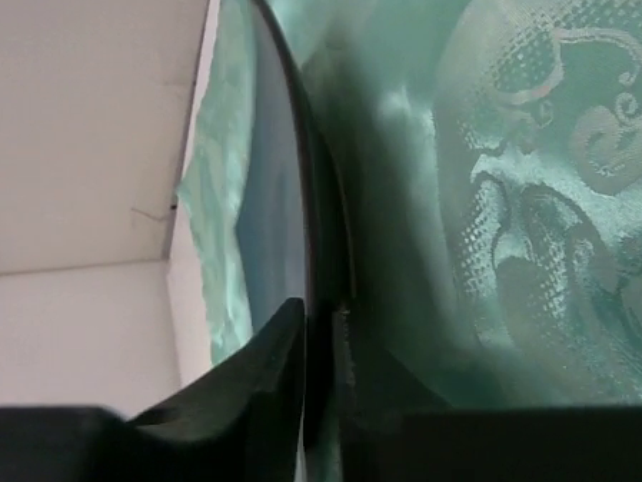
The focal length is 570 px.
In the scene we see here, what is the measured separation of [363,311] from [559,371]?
9.5 centimetres

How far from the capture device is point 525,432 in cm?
3.2

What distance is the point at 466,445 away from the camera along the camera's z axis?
1.26 inches

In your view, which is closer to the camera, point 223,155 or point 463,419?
point 463,419

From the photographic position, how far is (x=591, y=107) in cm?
10.6

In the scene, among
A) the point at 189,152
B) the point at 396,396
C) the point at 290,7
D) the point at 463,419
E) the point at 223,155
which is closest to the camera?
the point at 463,419

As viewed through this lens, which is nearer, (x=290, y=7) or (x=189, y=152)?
(x=290, y=7)

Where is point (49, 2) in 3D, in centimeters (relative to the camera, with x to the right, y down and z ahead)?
(-22.4, -19.7, 46.8)

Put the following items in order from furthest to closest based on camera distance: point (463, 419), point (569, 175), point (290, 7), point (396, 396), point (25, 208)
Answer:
point (25, 208) > point (290, 7) > point (569, 175) > point (396, 396) > point (463, 419)

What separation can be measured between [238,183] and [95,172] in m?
0.376

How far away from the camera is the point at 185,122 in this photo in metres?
0.620

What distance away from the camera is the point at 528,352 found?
12.6cm

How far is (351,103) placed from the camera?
205 millimetres

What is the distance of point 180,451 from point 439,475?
0.021 metres

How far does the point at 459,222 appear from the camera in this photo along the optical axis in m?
0.148

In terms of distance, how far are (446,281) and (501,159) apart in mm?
39

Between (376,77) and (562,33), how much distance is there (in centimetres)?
8.2

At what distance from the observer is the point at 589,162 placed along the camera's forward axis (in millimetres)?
106

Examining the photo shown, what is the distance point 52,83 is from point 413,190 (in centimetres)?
48.2

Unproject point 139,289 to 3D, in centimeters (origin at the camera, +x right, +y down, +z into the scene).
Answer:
(-26.1, 7.0, 82.1)

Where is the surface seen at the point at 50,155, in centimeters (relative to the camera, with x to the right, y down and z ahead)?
(-29.2, -9.3, 61.7)

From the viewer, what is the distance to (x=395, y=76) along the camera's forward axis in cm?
17.4
